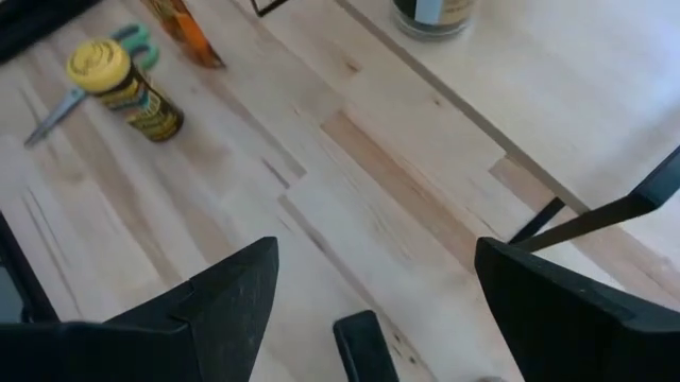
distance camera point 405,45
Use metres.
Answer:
Depth: 0.225 m.
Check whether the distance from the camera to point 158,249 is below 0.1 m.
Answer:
Nope.
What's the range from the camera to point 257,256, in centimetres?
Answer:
About 8.9 cm from the camera.
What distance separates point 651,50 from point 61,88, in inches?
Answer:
About 22.9 in, straight-line.
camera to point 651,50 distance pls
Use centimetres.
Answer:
Roughly 20.8 cm from the viewpoint.
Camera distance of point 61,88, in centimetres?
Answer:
Maybe 42.1 cm.
